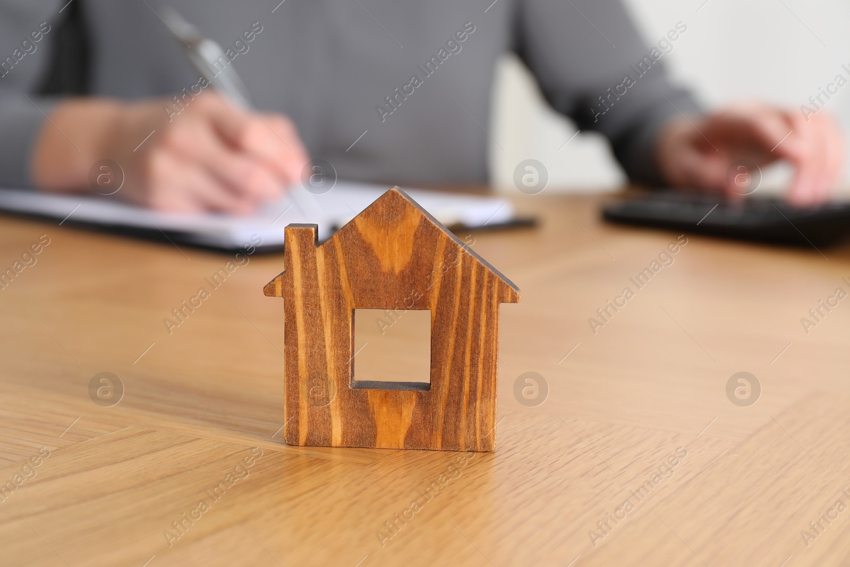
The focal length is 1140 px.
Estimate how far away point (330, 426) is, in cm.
33.7
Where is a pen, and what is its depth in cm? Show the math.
Pixel: (224, 82)
Opposite edges: (168, 6), (320, 217)
Apparent size = sqrt((320 - 168)^2 + (217 - 6)^2) = 260 px
Real size ≈ 13.1 cm
Depth = focal length * real size / apparent size = 1140 * 13.1 / 260 = 57.4 cm
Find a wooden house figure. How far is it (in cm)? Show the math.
Pixel: (389, 281)
Opposite edges: (360, 212), (416, 447)
Apparent size = sqrt((416 - 360)^2 + (447 - 212)^2) = 242 px
Real size ≈ 7.1 cm
Depth = focal length * real size / apparent size = 1140 * 7.1 / 242 = 33.4 cm
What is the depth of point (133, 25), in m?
0.764
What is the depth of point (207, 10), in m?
0.768
